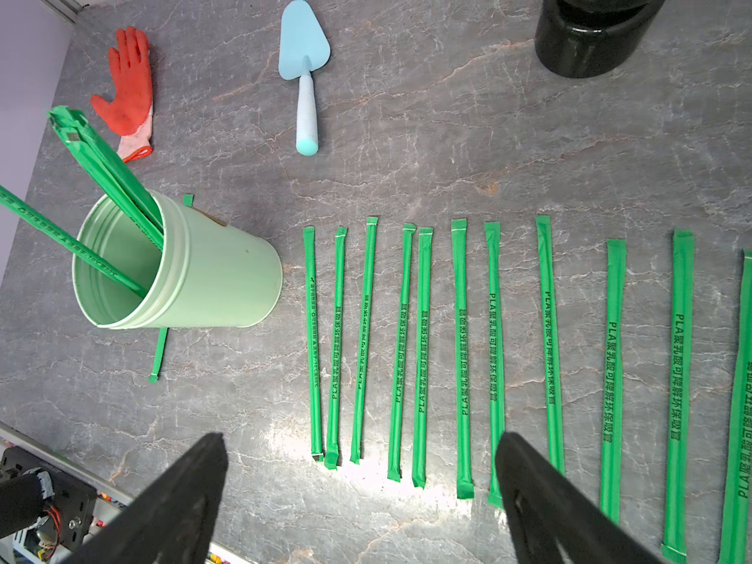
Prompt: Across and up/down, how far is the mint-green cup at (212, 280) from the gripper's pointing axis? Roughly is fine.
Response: 0.13 m left, 0.04 m down

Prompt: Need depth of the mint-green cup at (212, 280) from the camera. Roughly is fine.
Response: about 0.29 m

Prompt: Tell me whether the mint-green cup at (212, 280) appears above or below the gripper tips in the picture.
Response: above

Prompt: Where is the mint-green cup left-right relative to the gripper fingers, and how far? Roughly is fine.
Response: 0.13 m left

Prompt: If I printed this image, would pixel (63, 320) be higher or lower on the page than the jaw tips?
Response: higher

